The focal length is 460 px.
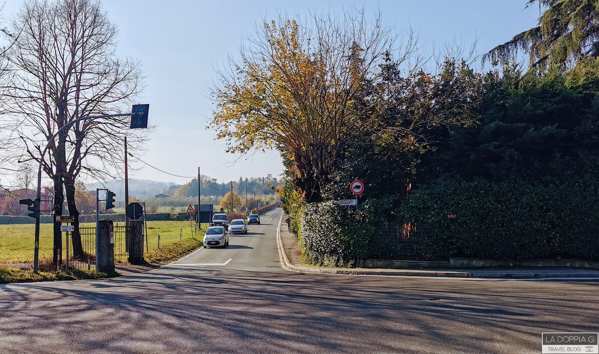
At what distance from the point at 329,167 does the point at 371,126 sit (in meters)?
2.72

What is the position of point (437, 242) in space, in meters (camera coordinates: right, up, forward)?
(5.00, -2.35, 16.70)

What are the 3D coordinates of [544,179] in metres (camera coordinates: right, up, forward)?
(9.76, -0.08, 18.42)

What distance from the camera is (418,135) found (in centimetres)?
2081

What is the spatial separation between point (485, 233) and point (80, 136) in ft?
58.9

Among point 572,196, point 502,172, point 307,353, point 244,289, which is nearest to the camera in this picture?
point 307,353

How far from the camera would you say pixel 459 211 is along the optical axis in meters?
16.6

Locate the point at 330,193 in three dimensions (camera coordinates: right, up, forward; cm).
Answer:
(133, -70, 1995)

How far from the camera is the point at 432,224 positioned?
54.9 feet

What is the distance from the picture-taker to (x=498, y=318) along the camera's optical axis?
7.65 meters

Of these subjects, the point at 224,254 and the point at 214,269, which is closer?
the point at 214,269

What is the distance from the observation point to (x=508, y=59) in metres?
25.4

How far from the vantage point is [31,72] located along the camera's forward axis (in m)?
20.7

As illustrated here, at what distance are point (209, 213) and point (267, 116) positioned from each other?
35.1 m

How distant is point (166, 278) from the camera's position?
16750mm

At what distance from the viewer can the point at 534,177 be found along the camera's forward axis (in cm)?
1928

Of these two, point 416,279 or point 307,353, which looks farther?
point 416,279

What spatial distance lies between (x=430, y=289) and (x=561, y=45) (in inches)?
694

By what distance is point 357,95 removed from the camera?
21078 mm

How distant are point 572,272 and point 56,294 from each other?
15.1m

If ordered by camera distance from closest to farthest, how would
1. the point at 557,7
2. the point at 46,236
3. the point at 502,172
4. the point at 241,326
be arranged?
the point at 241,326, the point at 502,172, the point at 557,7, the point at 46,236

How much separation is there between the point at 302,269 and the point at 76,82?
13773 millimetres

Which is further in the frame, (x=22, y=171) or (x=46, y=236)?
(x=46, y=236)
